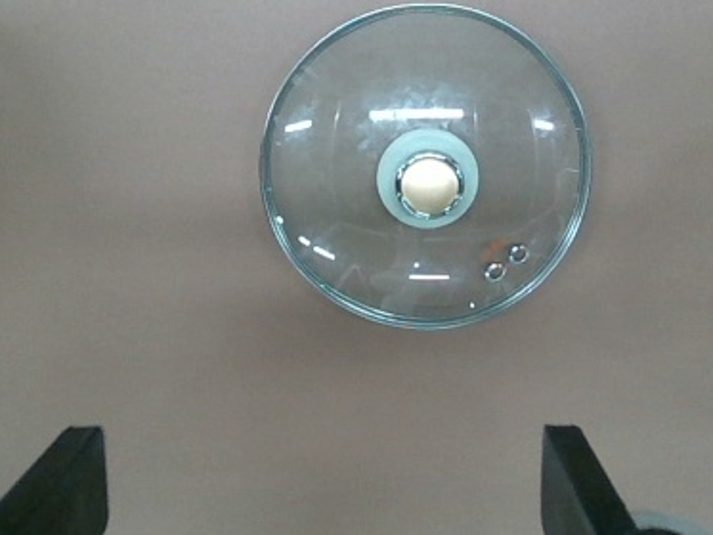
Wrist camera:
**is the gripper right of the lid at pixel <429, 153>
A) Yes
B) No**
B

**What is the distance between the camera and the lid at pixel <429, 153>?
A) 26.3 cm
B) 51.3 cm
C) 13.5 cm**
B

**Up-down offset from the TCP line to the lid at pixel <429, 153>, per the wrist camera?
A) down by 3.8 cm
B) up by 3.8 cm**
B

